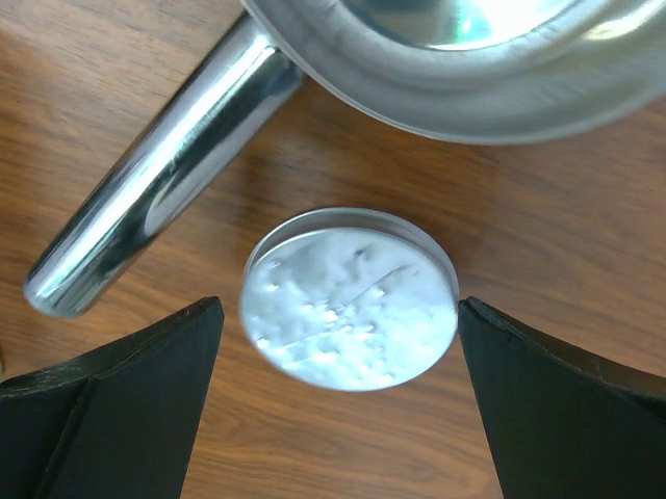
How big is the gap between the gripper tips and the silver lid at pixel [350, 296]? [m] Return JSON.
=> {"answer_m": 0.006}
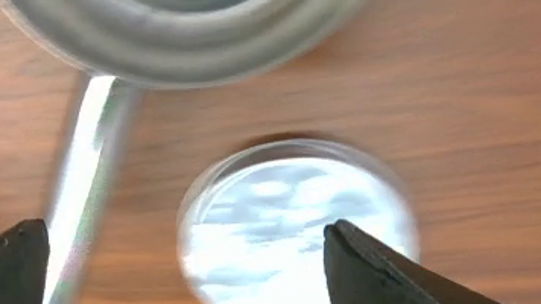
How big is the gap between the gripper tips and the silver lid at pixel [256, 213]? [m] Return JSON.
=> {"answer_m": 0.079}
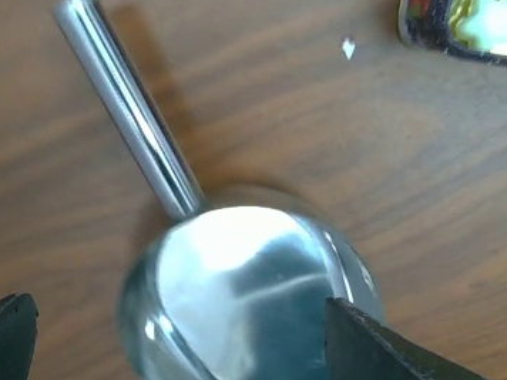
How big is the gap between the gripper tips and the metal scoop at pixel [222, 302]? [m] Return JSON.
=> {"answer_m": 0.100}
